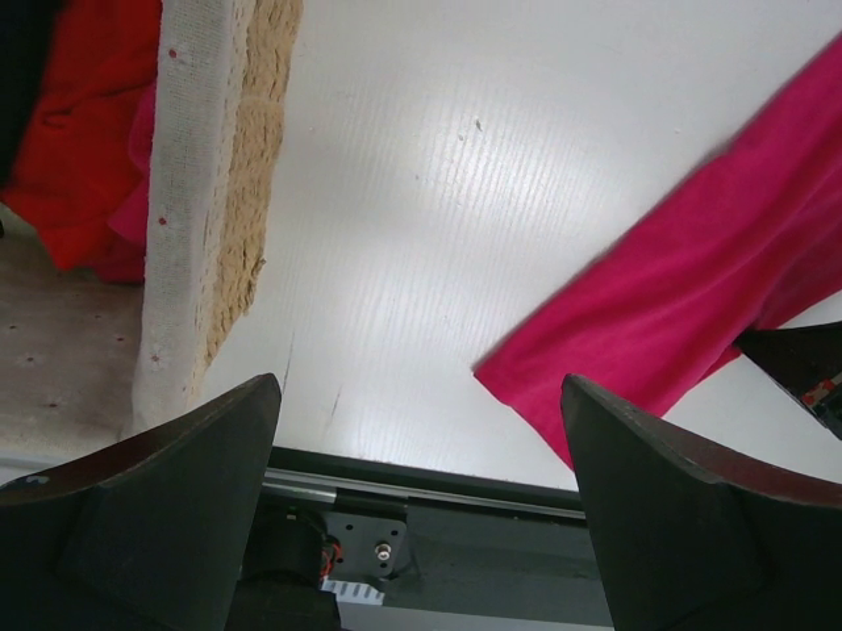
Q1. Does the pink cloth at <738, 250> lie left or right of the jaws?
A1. right

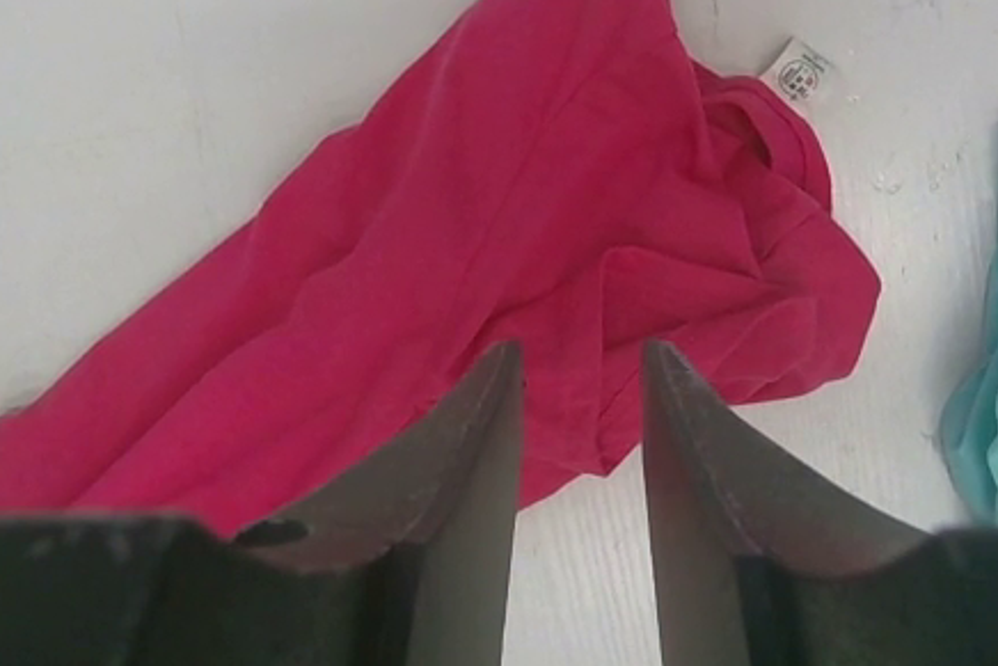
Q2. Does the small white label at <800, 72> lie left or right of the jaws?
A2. right

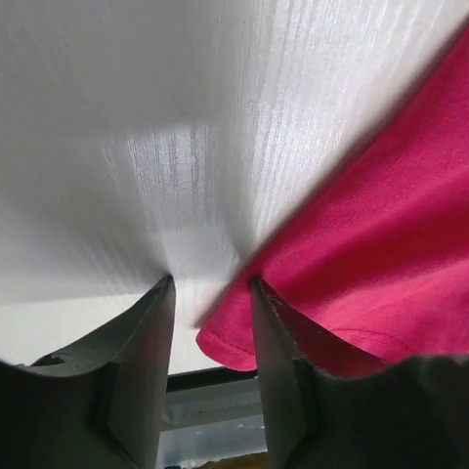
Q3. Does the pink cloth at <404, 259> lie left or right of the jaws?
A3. right

